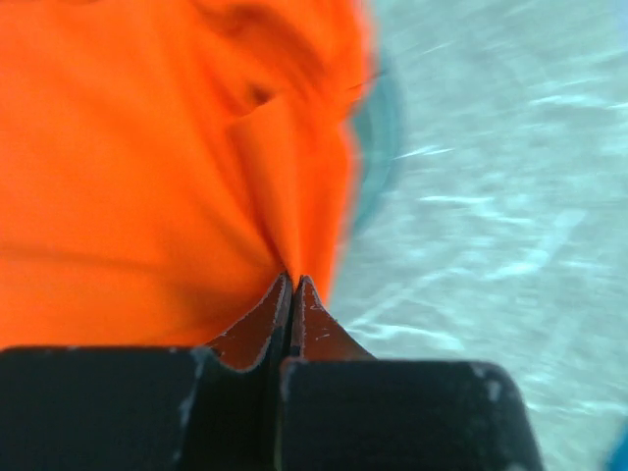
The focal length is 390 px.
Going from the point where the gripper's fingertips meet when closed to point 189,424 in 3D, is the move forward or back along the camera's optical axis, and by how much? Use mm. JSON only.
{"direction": "back", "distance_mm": 114}

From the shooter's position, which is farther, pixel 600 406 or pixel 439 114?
pixel 600 406

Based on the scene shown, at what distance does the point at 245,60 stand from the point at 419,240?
223mm

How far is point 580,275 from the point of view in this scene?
46.7 cm

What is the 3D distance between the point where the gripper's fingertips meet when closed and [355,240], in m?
0.195

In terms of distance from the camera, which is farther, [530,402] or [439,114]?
[530,402]

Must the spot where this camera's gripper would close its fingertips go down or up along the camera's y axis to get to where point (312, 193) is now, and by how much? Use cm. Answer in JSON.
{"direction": "up", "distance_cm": 4.4}

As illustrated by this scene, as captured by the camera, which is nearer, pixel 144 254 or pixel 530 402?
pixel 144 254

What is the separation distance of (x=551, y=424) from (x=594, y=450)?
0.116 meters

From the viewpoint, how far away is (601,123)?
0.441 meters

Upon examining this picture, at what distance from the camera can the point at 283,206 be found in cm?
22.0

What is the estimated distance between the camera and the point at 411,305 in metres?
0.374

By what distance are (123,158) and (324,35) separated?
0.469 feet

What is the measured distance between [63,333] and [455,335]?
350 mm

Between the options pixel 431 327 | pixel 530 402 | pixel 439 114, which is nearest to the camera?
pixel 439 114

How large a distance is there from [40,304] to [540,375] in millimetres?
519

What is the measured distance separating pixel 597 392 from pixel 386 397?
2.134 ft

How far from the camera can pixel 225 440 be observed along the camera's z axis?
1.90 inches

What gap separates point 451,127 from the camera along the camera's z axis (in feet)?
1.182

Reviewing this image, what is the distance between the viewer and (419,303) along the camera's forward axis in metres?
0.377

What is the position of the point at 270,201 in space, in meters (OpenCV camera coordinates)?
(-0.025, -0.021, 0.224)

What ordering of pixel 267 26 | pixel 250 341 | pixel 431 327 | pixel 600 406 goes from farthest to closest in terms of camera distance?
pixel 600 406 → pixel 431 327 → pixel 267 26 → pixel 250 341

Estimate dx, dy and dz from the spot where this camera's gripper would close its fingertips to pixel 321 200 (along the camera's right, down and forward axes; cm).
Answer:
(1.1, -4.0, 8.4)

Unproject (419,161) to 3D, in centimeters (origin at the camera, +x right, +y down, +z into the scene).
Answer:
(9.8, -7.0, 35.2)

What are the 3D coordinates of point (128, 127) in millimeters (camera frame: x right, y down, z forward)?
(-112, -67, 231)

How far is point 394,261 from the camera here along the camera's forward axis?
0.358 metres

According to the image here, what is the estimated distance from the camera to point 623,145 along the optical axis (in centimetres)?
46.2
